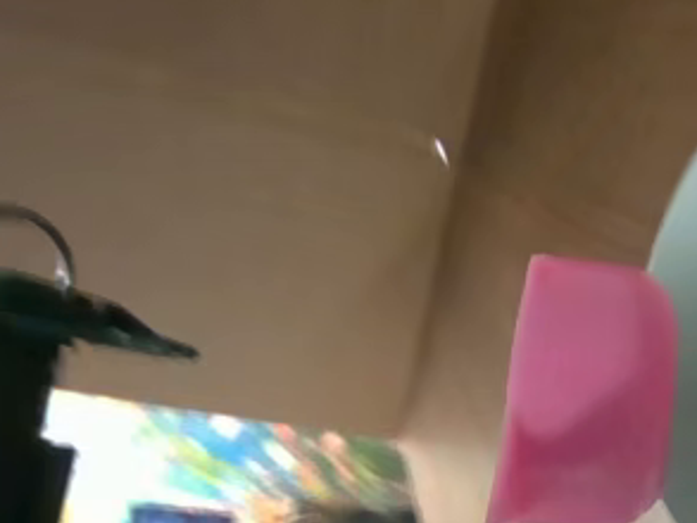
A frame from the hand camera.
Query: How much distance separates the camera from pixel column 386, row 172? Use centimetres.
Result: 95.6
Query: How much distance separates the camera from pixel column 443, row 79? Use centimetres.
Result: 92.7
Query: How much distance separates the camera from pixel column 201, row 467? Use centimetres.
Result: 265.1
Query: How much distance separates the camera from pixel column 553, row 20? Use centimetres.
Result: 66.9
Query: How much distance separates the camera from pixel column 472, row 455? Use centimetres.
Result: 67.6
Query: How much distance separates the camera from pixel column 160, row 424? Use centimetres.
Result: 261.9
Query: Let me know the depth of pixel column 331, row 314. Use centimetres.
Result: 100.4
